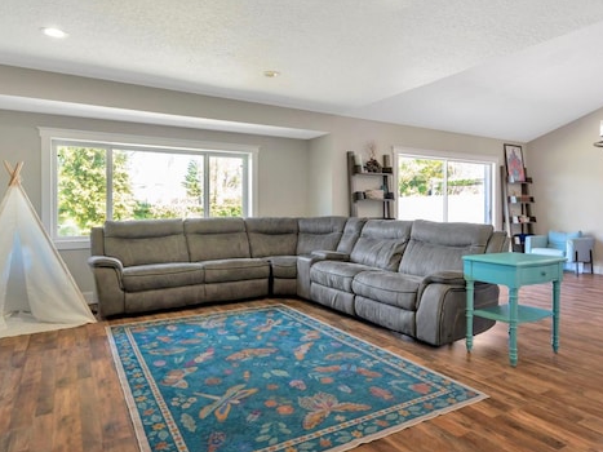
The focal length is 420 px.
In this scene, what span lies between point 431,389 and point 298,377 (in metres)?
0.82

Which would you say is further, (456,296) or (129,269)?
(129,269)

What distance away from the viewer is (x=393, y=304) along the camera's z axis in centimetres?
356

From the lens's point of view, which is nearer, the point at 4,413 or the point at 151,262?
the point at 4,413

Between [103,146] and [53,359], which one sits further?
[103,146]

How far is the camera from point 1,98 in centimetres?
396

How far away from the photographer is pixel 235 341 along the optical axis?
3417mm

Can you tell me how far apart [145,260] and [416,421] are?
11.9 feet

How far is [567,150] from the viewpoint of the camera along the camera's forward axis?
288 inches

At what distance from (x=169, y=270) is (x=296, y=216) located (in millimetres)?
2385

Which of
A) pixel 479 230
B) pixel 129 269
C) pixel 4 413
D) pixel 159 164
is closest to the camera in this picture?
pixel 4 413

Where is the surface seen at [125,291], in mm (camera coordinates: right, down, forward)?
(-1765, 654, 4234)

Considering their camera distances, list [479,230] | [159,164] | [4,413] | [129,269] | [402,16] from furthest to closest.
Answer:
[159,164], [129,269], [479,230], [402,16], [4,413]

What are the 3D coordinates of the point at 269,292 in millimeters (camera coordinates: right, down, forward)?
(-390, 808, 5092)

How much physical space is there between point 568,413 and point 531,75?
4.65 metres

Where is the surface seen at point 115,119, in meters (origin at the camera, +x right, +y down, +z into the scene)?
(-2.18, -1.25, 4.90)

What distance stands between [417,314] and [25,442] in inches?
103

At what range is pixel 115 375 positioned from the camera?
2780 mm

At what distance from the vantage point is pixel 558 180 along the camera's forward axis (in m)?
7.50

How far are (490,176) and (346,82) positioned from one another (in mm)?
4452

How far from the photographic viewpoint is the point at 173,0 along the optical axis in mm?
2678

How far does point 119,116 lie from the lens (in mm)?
4763

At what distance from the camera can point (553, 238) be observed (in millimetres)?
7227
